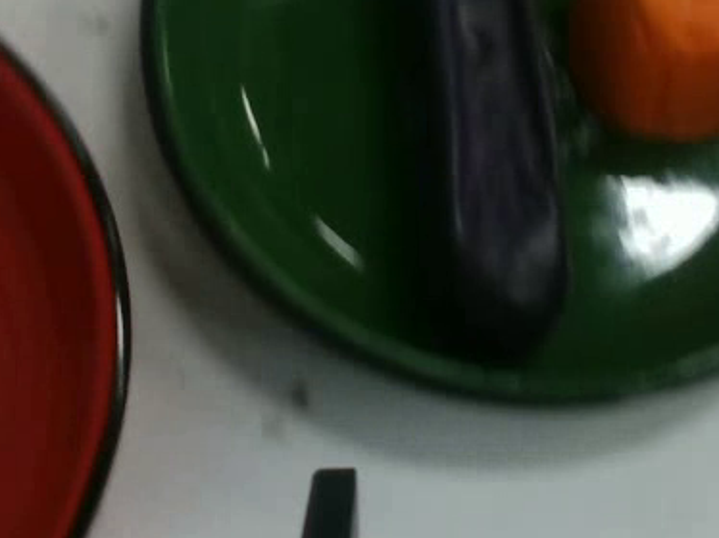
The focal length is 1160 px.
**Locate a purple eggplant with one point. Not visible? Then just say "unknown".**
x=479, y=106

**Find an orange and give the pixel. Not visible? Then just say "unknown".**
x=683, y=8

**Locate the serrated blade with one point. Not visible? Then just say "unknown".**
unknown

**Find the green plate. Give the pixel, then the depth in m. Not visible? Then just say "unknown".**
x=262, y=125, 0.35 metres

**I want to know how far the surface at x=570, y=195 is from the camera. I need it in m. Roughly is fine. Leave out the unit.**
0.34

